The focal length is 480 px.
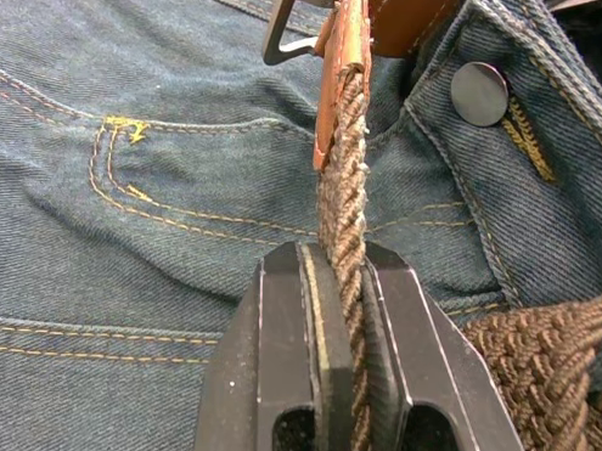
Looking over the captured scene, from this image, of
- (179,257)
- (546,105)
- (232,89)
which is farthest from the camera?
(232,89)

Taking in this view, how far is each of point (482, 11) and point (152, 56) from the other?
0.421 feet

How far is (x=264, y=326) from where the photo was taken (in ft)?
0.209

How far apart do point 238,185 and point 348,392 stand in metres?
0.095

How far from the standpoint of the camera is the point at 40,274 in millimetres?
130

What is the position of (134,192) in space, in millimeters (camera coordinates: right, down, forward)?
(-51, -10, 145)

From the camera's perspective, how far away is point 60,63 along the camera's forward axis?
17.8 centimetres

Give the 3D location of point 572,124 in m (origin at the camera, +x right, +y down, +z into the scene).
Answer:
(0.052, -0.020, 0.092)

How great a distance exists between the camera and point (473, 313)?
0.356 ft

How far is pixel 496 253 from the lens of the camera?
108 millimetres

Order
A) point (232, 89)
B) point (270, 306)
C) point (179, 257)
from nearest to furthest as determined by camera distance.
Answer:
point (270, 306), point (179, 257), point (232, 89)

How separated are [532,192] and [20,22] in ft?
0.632

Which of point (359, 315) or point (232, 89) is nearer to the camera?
point (359, 315)

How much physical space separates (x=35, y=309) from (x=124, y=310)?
0.077 ft

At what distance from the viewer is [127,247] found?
134 millimetres

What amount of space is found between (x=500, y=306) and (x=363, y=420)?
58 millimetres

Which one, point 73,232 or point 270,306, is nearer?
point 270,306

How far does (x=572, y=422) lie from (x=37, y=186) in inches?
5.92

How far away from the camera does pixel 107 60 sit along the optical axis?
0.182 metres

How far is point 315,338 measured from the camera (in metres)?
0.063

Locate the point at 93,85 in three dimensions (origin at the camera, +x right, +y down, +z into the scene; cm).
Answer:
(-7.6, -5.1, 17.4)

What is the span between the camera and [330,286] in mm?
70

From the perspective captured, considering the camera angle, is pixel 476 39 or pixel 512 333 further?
pixel 476 39
